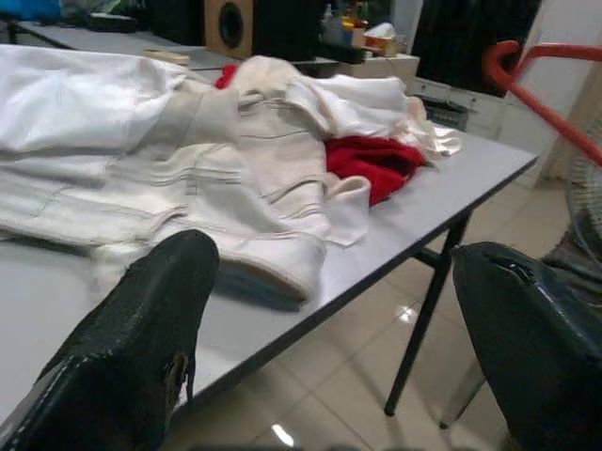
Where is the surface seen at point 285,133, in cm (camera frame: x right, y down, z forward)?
(-1.9, -9.8, 40.4)

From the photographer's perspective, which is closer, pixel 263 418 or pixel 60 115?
pixel 60 115

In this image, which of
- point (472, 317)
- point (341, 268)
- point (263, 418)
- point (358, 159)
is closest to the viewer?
point (472, 317)

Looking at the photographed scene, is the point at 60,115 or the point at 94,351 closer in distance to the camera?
the point at 94,351

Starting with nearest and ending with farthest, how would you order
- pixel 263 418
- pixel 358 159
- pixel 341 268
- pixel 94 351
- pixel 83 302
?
pixel 94 351, pixel 83 302, pixel 341 268, pixel 358 159, pixel 263 418

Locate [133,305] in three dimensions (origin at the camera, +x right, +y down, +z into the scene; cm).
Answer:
(-2.8, 1.3, 6.4)

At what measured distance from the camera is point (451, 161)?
0.55 meters

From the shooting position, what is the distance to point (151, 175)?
313 mm

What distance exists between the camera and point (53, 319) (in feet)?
0.68

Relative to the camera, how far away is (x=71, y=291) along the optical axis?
224 mm

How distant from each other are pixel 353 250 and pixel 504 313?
0.772ft

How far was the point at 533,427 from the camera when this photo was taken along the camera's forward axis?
69 millimetres

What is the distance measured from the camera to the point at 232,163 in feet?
1.00

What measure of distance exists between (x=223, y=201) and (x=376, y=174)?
17.0cm

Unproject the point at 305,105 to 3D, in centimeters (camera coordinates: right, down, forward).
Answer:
(0.2, -12.4, 39.1)

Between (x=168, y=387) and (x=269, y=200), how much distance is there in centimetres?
22.9

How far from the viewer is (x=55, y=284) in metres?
0.23

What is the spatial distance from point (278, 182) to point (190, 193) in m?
0.07

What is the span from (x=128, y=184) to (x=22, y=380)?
16.3 centimetres

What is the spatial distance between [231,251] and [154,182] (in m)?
0.12

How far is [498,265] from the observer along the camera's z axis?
8.0 centimetres

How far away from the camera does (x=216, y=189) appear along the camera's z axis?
0.938ft

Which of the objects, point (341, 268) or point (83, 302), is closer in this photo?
point (83, 302)
